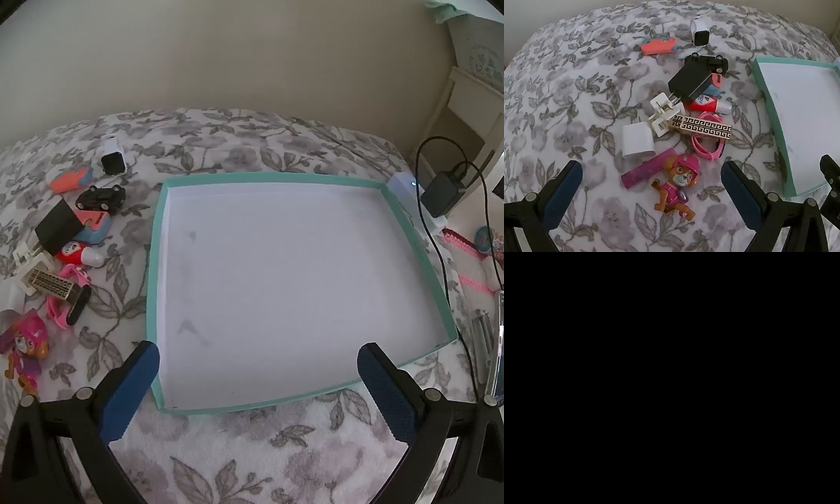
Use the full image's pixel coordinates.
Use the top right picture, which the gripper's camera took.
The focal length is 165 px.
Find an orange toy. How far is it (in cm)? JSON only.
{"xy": [657, 46], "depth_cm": 29.5}
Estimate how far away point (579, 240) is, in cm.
16.9
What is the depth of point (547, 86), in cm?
33.3
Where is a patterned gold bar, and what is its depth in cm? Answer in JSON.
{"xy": [701, 130], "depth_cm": 19.0}
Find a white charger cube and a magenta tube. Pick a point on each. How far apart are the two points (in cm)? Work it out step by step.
White charger cube: pixel (636, 142), depth ≈ 20.3 cm
Magenta tube: pixel (647, 168), depth ≈ 20.1 cm
Gap across the image ≈ 3.6 cm
Depth gap = 20.3 - 20.1 = 0.2 cm
Straight-line distance = √(gap across the image² + depth gap²) = √(3.6² + 0.2²) = 3.6 cm
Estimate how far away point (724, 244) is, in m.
0.14
